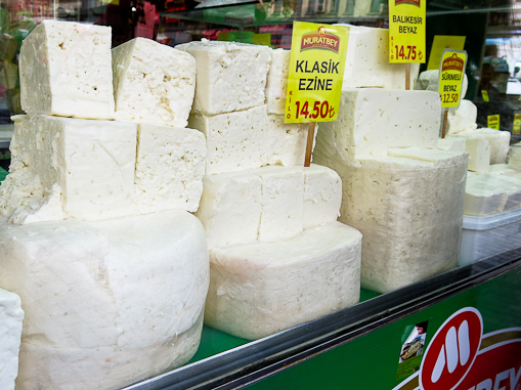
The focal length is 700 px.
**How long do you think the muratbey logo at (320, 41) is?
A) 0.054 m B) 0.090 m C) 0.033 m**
A

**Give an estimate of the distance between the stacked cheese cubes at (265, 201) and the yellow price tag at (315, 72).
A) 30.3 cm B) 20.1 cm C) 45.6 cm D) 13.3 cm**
B

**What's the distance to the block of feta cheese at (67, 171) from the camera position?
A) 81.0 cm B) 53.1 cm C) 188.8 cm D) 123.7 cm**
A

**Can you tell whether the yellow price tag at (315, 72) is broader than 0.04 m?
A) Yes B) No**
A

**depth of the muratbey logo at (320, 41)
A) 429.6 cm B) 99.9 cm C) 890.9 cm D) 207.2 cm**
B

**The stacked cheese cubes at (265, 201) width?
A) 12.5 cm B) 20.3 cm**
B

